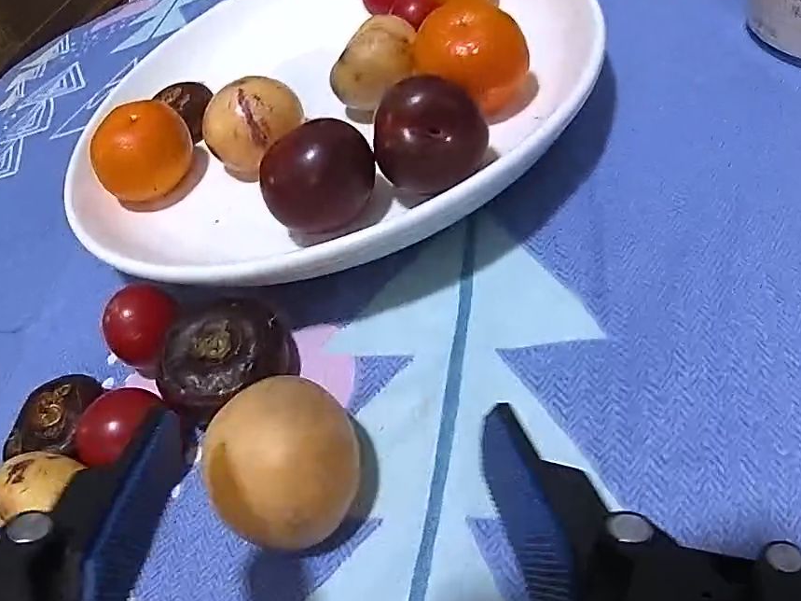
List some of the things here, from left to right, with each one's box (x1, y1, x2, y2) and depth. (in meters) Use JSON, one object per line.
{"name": "dark brown water chestnut", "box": [3, 373, 103, 460], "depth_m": 0.179}
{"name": "red cherry tomato", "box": [72, 386, 163, 468], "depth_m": 0.159}
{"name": "red cherry tomato", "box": [102, 284, 179, 370], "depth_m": 0.189}
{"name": "dark brown water chestnut", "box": [154, 81, 214, 144], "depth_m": 0.276}
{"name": "dark brown water chestnut", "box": [156, 298, 296, 423], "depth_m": 0.174}
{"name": "round tan fruit", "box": [201, 376, 360, 551], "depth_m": 0.124}
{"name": "round tan fruit", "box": [202, 77, 304, 180], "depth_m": 0.223}
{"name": "dark brown water chestnut", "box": [259, 118, 376, 233], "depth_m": 0.182}
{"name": "round tan fruit", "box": [330, 15, 416, 111], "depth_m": 0.219}
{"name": "dark brown water chestnut", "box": [373, 76, 489, 194], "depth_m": 0.175}

